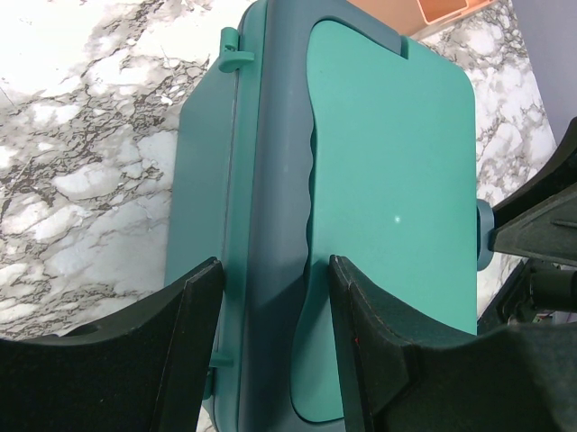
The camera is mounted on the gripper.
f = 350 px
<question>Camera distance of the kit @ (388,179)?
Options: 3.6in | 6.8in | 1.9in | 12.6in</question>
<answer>6.8in</answer>
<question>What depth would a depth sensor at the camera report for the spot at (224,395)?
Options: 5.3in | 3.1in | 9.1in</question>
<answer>5.3in</answer>
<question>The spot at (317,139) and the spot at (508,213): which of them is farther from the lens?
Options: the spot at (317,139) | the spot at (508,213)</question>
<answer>the spot at (508,213)</answer>
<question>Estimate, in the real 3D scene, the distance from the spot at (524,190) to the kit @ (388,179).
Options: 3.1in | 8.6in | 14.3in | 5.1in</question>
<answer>5.1in</answer>
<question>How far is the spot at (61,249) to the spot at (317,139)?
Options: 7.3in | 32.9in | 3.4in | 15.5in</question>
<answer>7.3in</answer>
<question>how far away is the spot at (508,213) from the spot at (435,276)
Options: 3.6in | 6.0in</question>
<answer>3.6in</answer>
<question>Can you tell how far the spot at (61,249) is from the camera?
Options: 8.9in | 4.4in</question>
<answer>8.9in</answer>
